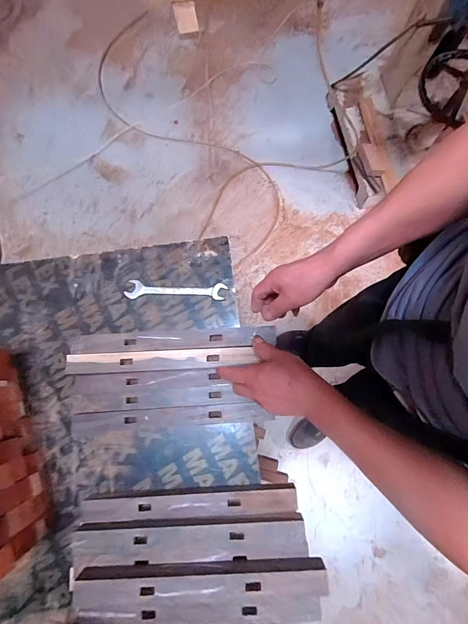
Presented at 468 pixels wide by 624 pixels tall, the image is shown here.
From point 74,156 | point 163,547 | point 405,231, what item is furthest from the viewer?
point 74,156

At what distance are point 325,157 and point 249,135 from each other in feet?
1.20

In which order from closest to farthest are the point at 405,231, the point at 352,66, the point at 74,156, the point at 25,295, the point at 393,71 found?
the point at 405,231 < the point at 25,295 < the point at 393,71 < the point at 74,156 < the point at 352,66

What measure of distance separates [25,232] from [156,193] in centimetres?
59.4

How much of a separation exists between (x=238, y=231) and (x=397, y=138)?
768 mm

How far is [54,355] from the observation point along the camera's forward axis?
0.55 metres

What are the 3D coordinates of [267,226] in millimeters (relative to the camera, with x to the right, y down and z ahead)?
(148, -376, 1366)

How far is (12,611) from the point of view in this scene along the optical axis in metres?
0.47

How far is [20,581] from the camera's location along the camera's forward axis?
479 mm

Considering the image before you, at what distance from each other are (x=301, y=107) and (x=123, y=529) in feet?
5.50

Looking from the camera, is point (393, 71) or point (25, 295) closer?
point (25, 295)

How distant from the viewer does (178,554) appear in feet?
1.42

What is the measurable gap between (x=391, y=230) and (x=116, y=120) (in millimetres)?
1548

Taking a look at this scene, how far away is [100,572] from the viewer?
0.42 meters

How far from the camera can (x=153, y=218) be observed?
135.3 centimetres

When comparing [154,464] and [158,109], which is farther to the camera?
[158,109]

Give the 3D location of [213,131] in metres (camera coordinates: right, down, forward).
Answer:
(-0.099, -0.862, 1.478)

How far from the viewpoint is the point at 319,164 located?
140.6 cm

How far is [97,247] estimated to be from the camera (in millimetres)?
1342

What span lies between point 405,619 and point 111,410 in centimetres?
130.7

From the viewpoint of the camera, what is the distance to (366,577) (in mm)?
1100

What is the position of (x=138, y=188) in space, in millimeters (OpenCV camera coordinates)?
(-438, -567, 1421)

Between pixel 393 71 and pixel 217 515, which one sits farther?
pixel 393 71
